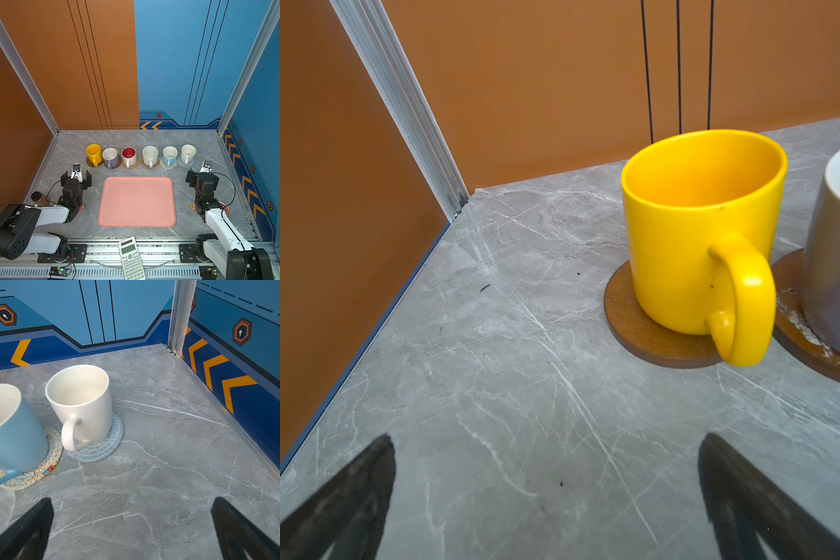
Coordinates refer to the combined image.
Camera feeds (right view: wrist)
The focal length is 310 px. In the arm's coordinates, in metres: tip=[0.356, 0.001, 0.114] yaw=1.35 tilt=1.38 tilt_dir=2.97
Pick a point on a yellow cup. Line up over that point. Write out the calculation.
Yellow cup: at (692, 233)
Spot straight below the gripper: (598, 552)
Offset right in the image ≈ 0.074 m
Offset up in the image ≈ 0.088 m
Image right, in the arm's axes = (cos(yaw), sin(yaw)) = (cos(1.35), sin(1.35)) = (0.219, 0.976)
Image up, in the arm's axes = (-sin(yaw), cos(yaw)) = (-0.976, 0.219)
Move = offset right × image right + offset up × image up = 0.074 × (0.219, 0.976) + 0.088 × (-0.976, 0.219) = (-0.070, 0.091) m
Goal = tip + move = (0.356, 0.001) + (-0.070, 0.091) = (0.286, 0.092) m
Length of the move = √((-0.070)² + 0.091²) = 0.115 m
Lined up to begin with (within 0.02 m)? 0.115 ≥ 0.02, so no
